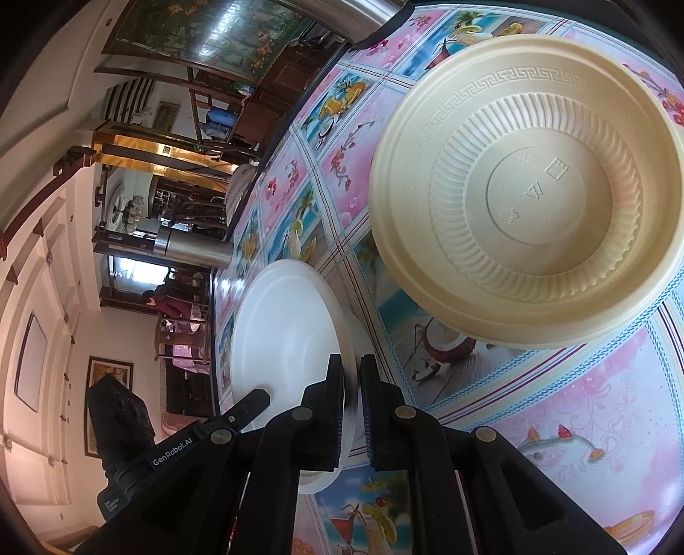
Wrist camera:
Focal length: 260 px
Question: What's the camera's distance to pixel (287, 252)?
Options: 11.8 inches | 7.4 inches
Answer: 11.8 inches

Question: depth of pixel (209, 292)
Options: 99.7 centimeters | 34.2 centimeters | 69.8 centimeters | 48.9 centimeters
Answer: 69.8 centimeters

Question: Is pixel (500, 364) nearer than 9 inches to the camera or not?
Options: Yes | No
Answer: Yes

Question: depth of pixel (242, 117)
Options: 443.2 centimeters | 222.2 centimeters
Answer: 222.2 centimeters

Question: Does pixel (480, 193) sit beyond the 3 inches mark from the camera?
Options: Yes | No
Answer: Yes

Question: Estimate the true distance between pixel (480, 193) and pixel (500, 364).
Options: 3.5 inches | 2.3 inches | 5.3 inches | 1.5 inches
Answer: 3.5 inches

